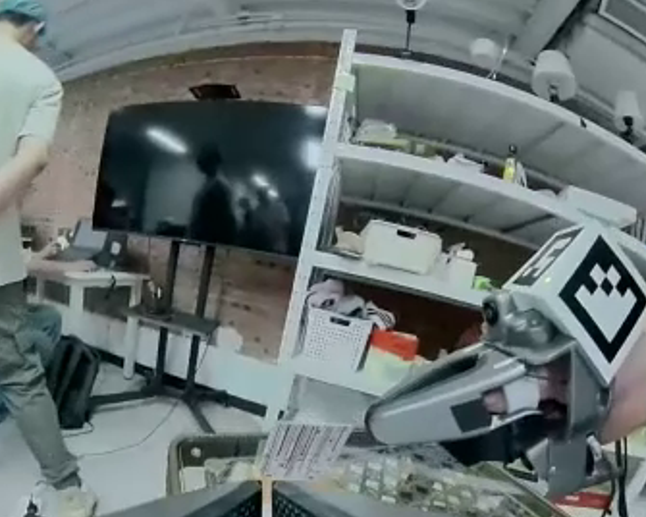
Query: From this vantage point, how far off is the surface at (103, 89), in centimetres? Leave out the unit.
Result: 211.0
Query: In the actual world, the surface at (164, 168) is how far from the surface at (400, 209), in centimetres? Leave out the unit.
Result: 126.6
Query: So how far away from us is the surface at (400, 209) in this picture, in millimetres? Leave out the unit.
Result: 1695
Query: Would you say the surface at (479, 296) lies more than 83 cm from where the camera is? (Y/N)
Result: Y
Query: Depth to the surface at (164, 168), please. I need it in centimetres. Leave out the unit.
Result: 137.4
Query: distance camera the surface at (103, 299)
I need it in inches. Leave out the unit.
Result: 73.3
